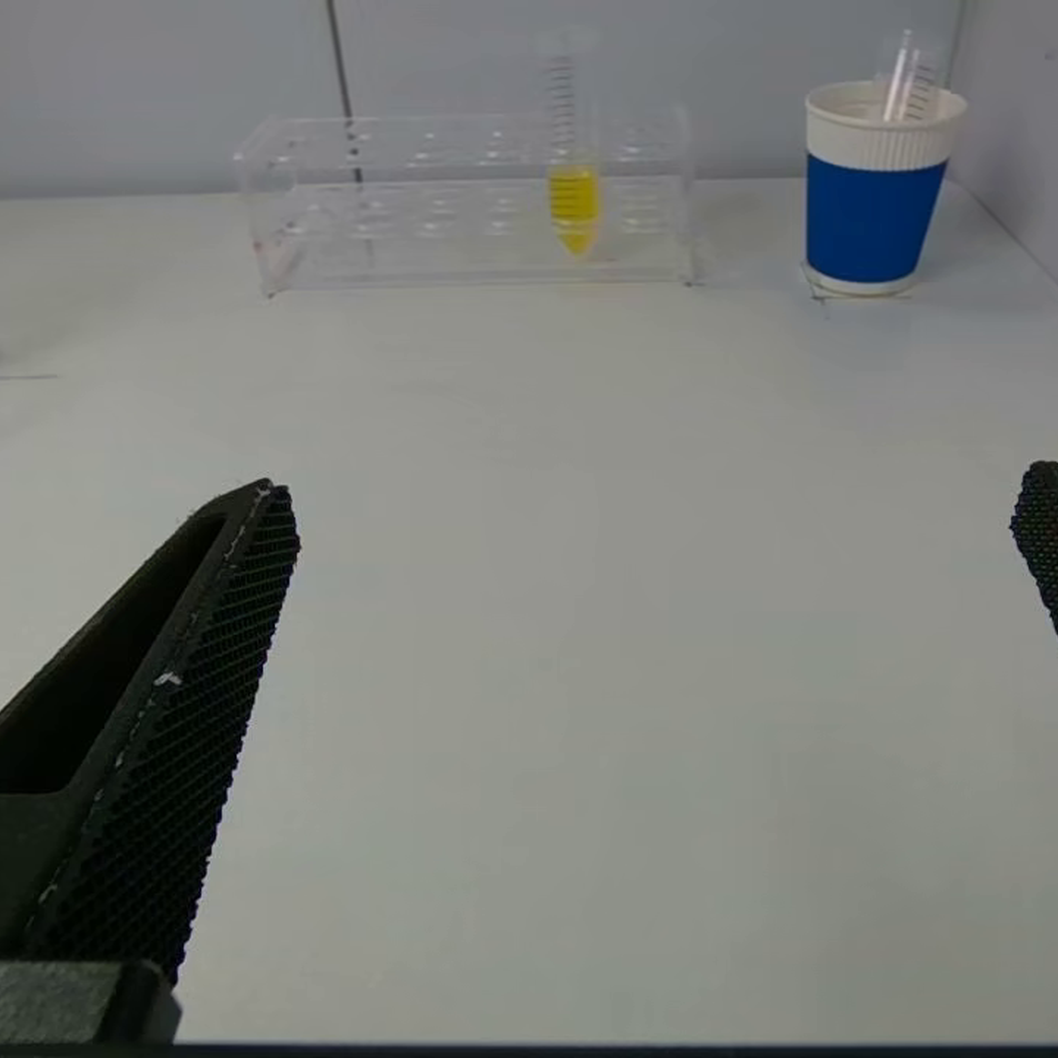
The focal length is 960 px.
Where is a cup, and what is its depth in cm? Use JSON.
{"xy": [877, 159], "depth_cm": 45.0}
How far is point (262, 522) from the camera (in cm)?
11.3
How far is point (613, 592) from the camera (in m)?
0.320
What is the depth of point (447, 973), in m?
0.216
